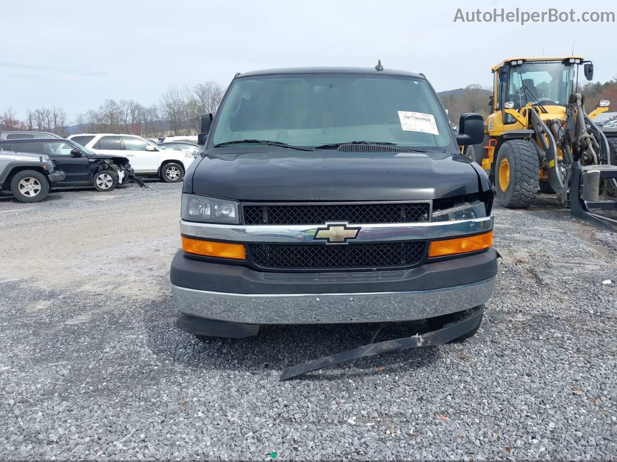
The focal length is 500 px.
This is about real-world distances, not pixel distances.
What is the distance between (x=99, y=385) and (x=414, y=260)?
1957 millimetres

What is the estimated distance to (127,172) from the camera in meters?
14.8

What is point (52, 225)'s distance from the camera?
888 centimetres

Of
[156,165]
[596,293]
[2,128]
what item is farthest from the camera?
[2,128]

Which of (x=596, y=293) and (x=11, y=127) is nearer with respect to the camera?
(x=596, y=293)

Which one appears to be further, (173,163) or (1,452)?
(173,163)

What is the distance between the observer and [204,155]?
352cm

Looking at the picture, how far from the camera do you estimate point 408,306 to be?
8.91 ft

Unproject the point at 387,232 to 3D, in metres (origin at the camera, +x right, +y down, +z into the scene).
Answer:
(0.43, 0.01, 2.70)

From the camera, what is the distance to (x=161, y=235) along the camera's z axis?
752 cm

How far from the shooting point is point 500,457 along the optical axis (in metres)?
2.23

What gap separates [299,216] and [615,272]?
379 centimetres

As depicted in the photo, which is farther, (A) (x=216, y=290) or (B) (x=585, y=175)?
(B) (x=585, y=175)

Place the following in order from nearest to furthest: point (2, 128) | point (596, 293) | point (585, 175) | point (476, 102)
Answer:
point (596, 293) < point (585, 175) < point (476, 102) < point (2, 128)

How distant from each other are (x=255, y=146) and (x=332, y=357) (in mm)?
1572

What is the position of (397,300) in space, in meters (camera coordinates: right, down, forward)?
(0.48, 0.38, 2.70)

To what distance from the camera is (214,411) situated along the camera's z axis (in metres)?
2.63

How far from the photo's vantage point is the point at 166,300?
4380 millimetres

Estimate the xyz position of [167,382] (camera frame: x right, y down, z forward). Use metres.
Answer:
(-0.82, 0.88, 2.93)

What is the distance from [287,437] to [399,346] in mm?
830

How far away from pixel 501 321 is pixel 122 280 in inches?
142

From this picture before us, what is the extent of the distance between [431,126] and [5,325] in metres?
3.62

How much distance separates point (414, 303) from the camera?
2.72m
